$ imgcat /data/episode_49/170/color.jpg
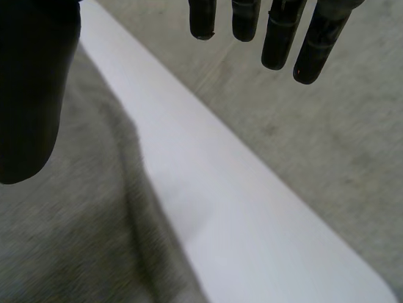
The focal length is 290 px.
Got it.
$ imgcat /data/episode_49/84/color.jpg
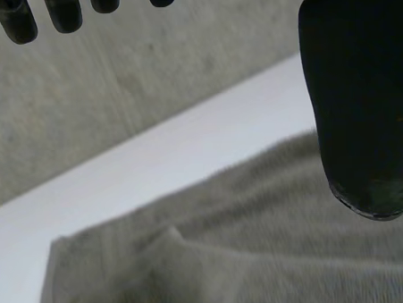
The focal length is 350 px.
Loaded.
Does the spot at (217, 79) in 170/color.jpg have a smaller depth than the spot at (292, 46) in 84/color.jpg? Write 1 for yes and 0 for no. 1
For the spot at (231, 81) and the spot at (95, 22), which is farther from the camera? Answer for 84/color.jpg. The spot at (231, 81)
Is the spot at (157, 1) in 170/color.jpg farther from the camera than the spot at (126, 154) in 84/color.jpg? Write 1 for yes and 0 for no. 1
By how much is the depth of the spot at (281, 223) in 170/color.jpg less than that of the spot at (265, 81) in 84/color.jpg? 19.3 cm
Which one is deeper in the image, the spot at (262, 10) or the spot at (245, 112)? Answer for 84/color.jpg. The spot at (262, 10)
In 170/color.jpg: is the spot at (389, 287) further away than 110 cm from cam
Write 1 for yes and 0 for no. 0
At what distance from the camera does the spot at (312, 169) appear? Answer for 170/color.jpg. ~68.0 cm
